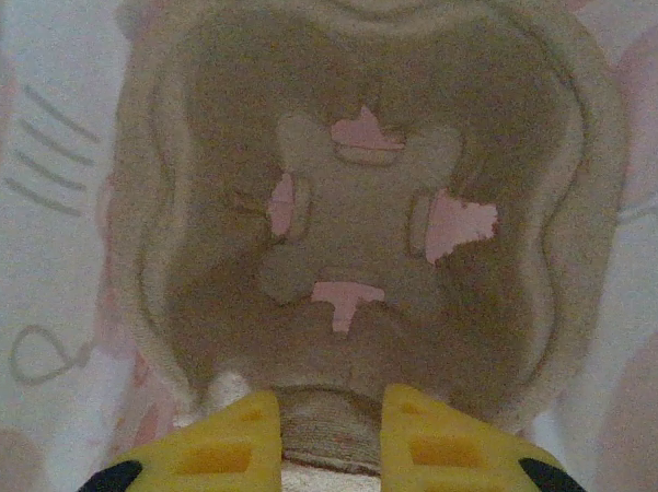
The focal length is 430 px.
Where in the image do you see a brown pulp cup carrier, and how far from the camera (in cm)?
(356, 208), 12.0 cm

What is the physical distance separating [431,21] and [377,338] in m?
0.071

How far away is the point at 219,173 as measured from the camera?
10.2 centimetres

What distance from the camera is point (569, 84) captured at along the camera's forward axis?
80mm

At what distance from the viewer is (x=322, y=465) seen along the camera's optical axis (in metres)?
0.087

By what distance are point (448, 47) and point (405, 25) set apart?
10 millimetres

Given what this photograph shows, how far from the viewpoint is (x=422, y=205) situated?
11.7 cm

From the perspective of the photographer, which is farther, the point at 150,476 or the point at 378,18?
the point at 378,18

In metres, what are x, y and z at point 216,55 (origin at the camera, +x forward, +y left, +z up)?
(0.093, 0.025, 0.042)

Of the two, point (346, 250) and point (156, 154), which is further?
point (346, 250)

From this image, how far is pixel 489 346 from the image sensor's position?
9.4 centimetres

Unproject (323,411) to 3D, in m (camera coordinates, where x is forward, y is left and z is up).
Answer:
(0.090, 0.001, -0.035)

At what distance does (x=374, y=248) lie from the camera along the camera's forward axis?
120 millimetres

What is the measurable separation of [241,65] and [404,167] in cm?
4.9

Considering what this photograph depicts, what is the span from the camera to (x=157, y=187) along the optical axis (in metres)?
0.092

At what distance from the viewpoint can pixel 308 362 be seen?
98 mm
